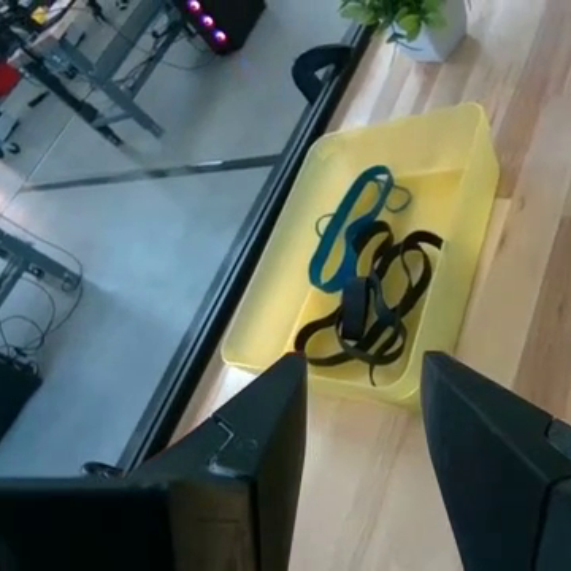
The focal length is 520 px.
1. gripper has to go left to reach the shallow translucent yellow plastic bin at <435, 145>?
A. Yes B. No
B
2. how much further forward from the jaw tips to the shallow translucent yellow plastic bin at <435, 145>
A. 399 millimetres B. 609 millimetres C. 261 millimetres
A
